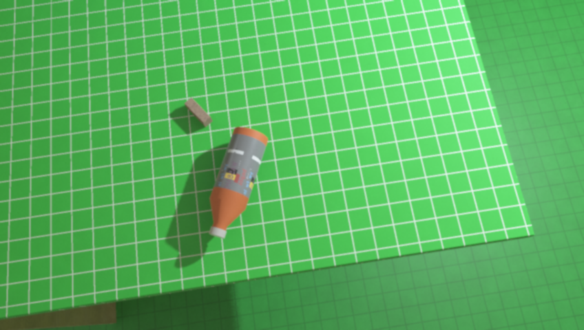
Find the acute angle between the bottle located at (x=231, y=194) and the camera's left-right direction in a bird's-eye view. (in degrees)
about 74 degrees
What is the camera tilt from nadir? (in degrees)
about 17 degrees
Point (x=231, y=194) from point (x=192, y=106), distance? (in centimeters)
about 22.1 cm
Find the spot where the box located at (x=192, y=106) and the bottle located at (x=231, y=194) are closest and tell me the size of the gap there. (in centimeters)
about 6.2 cm
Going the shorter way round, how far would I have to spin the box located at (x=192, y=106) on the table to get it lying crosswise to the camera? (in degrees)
about 46 degrees
